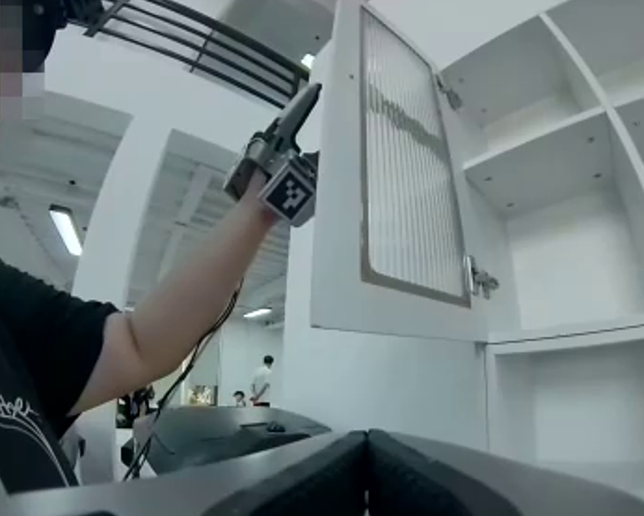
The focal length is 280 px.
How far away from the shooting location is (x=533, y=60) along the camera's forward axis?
0.492m

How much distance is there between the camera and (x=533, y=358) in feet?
1.474

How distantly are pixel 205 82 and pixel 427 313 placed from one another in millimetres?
1955

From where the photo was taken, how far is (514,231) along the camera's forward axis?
57.6cm

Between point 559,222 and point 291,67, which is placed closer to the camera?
point 559,222

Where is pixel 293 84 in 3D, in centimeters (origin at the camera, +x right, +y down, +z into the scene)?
(-28.4, -152.1, 234.4)

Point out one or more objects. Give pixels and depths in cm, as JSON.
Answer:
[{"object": "door", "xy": [408, 177], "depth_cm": 35.6}]

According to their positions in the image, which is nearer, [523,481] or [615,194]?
[523,481]

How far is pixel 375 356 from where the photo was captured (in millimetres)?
864

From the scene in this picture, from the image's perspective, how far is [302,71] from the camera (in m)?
2.394

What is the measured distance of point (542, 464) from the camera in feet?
1.178

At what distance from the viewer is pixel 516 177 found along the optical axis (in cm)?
46.4

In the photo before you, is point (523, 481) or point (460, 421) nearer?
point (523, 481)

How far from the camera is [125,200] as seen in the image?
1.180 m

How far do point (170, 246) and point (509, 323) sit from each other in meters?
3.376

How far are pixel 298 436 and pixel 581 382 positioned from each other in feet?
2.002

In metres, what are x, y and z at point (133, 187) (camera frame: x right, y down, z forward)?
(-0.876, -0.340, 1.215)

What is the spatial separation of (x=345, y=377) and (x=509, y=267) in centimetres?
68.0
